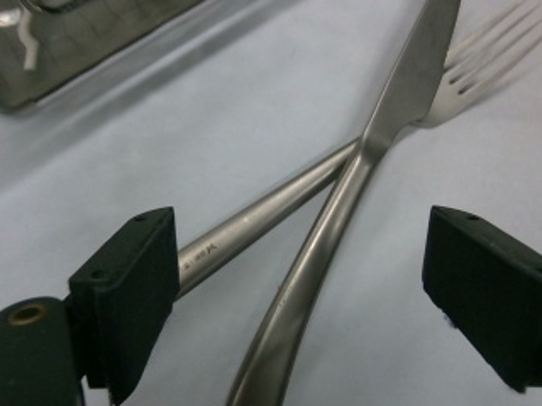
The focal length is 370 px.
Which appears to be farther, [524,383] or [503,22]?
[503,22]

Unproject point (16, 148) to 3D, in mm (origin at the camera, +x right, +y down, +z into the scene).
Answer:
(-94, -20, 135)

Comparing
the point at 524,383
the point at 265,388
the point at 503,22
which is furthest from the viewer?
the point at 503,22

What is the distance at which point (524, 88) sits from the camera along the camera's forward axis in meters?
0.163

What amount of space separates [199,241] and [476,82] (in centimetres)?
13.7

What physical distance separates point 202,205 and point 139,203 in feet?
0.075

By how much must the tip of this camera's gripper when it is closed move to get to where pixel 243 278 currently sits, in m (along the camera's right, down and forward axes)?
(-0.020, 0.019, 0.018)

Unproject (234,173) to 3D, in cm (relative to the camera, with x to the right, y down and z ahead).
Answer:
(-1.4, -1.1, 14.1)

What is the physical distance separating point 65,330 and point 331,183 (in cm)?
10.5

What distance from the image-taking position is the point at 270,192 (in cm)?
14.0

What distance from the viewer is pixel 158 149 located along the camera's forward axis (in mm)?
140

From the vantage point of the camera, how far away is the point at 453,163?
15.1 cm

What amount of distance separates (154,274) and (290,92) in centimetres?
10.1

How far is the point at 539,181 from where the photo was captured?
15.2 centimetres

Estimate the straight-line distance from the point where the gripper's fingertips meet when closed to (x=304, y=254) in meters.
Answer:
0.023

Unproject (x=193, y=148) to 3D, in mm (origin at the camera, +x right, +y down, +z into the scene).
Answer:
(-30, -21, 142)

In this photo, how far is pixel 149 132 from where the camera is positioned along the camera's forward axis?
0.142 meters

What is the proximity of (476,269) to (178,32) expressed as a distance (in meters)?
0.141

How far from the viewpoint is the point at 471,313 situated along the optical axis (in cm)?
8.1

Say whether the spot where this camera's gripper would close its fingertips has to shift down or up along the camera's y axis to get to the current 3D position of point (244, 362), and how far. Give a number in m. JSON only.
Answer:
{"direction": "down", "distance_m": 0.045}

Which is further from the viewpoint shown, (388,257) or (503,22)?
(503,22)

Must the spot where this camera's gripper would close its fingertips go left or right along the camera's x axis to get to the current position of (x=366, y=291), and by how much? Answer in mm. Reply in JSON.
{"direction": "right", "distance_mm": 25}

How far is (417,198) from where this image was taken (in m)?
0.145

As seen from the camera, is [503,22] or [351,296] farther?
[503,22]

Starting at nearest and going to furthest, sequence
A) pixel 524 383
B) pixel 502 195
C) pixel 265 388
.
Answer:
pixel 524 383 → pixel 265 388 → pixel 502 195

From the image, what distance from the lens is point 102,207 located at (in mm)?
133
